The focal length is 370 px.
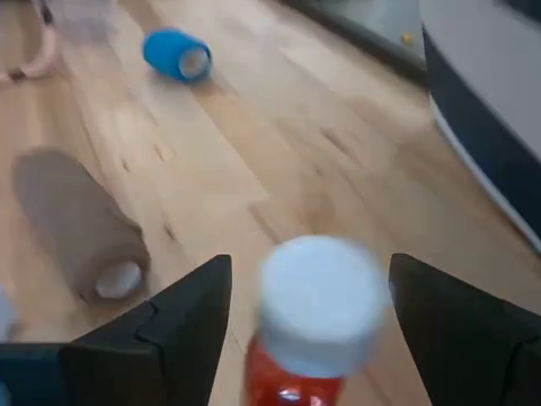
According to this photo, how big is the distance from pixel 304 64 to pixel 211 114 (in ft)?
0.482

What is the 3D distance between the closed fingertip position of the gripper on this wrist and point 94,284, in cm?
12.4

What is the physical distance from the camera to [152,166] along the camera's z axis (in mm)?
272

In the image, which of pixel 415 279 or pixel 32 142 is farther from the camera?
pixel 32 142

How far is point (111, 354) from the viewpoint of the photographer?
44 millimetres

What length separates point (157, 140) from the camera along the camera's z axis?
0.295 metres

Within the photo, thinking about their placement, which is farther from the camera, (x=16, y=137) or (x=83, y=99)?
(x=83, y=99)

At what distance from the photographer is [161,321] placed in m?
0.065

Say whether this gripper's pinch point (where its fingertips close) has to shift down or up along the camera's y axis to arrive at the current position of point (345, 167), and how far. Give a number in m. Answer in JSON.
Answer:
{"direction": "up", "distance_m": 0.047}

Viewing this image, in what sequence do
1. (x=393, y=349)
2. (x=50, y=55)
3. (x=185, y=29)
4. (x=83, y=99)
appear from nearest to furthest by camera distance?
(x=393, y=349)
(x=83, y=99)
(x=50, y=55)
(x=185, y=29)

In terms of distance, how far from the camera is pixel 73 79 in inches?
14.12

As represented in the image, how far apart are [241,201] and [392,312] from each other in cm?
11.9

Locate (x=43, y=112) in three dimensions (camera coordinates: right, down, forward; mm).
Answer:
(-195, -78, 315)

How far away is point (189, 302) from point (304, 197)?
7.46 inches

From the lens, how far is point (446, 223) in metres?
0.247

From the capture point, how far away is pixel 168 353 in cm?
6.0

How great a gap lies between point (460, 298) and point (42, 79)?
40.8 cm

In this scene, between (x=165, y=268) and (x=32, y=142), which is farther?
(x=32, y=142)

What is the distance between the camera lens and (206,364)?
0.266 feet

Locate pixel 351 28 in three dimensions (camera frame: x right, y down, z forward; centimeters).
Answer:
(10.5, -22.8, 47.6)

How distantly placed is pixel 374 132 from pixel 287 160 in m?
0.091

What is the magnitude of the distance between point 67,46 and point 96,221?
1.065ft

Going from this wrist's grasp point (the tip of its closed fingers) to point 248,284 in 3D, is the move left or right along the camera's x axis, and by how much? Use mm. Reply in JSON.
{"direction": "left", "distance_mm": 24}

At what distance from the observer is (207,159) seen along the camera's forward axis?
281mm

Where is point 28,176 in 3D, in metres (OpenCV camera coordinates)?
(-0.143, -0.016, 0.217)

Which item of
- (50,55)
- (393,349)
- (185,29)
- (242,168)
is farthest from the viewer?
(185,29)

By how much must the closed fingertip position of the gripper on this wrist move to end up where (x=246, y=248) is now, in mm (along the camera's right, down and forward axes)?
(-27, 8, 114)
